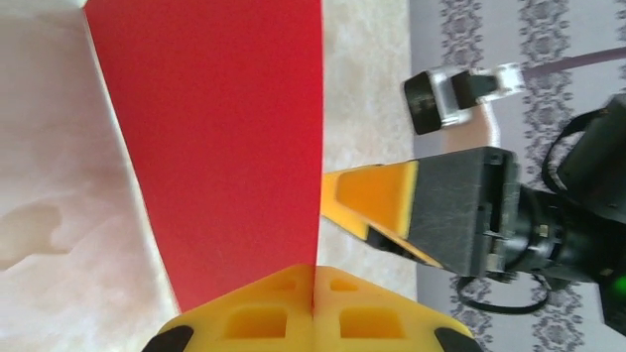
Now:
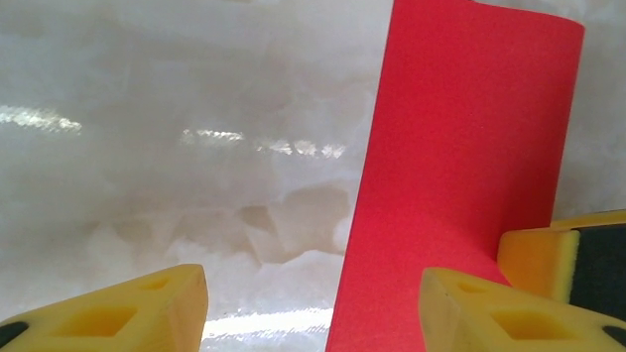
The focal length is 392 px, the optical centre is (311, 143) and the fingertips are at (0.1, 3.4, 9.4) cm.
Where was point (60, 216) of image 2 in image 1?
out of view
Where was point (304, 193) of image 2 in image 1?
[16, 212]
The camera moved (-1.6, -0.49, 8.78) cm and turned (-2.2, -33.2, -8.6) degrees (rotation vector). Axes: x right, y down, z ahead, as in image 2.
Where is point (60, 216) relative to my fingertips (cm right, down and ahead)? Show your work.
In image 1: out of view, so can't triangulate
Depth ≈ 10.4 cm
Right of the camera ≈ -6.8 cm
Down from the camera ≈ 2.0 cm
From the fingertips = (right, down, depth) − fingertips = (-6.8, 2.0, 10.4) − (0.1, 3.4, 9.4) = (-6.9, -1.4, 1.0) cm
Between the fingers? no
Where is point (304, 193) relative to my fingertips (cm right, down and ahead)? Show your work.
In image 1: (16, 212)
Lens distortion: small
Without the rotation = (16, 212) rotated by (2.2, 33.2, 8.6) degrees = (281, 163)
Parallax in y = 163 − 193 = -30 px
Pixels from centre = 163 − 143 = 20 px
Depth = (focal length × move down − pixels from centre × move ahead) ÷ parallax = (392 × (-0.49) − 20 × 8.78) ÷ (-30) = (-192.08 − 175.6) ÷ (-30) = -367.68 ÷ (-30) = 12.3 cm
Right of the camera = (x − centre x) × depth ÷ focal length = (304 − 311) × 12.3 ÷ 392 = -0.2 cm
Down from the camera = (y − centre y) × depth ÷ focal length = (193 − 143) × 12.3 ÷ 392 = 1.6 cm
From the fingertips = (right, down, depth) − fingertips = (-0.2, 1.6, 12.3) − (0.1, 3.4, 9.4) = (-0.3, -1.8, 2.9) cm
Between the fingers? no
